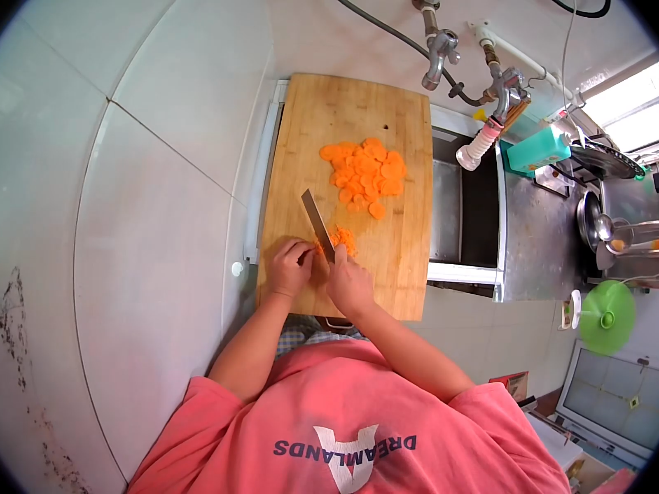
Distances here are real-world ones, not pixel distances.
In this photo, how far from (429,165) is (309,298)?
0.403 metres

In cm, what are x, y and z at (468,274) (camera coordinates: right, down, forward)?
(34.9, 6.8, 56.8)

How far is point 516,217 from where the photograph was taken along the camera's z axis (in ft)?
1.911

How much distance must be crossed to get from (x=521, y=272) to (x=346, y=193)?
22.03 inches

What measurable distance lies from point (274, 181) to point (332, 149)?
13.9cm

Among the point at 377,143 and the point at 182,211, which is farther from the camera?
the point at 377,143

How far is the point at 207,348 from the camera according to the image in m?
0.331

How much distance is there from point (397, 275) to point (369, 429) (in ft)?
1.161

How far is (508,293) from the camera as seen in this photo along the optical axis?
1.902 feet

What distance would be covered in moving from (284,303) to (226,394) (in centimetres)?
19.8

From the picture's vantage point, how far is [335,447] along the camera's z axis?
197 mm

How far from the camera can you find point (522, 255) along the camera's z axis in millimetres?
582

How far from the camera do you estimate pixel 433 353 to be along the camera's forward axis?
1.077ft

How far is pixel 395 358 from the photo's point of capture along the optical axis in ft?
1.116

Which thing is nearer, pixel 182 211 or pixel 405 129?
pixel 182 211

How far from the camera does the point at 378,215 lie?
0.521m

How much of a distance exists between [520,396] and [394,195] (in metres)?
2.142

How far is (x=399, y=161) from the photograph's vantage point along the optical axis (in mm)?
526

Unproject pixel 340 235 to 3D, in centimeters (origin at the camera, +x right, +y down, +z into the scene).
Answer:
(2.2, -2.3, 51.1)

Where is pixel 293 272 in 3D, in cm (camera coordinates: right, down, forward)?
(-6.3, 4.5, 44.0)
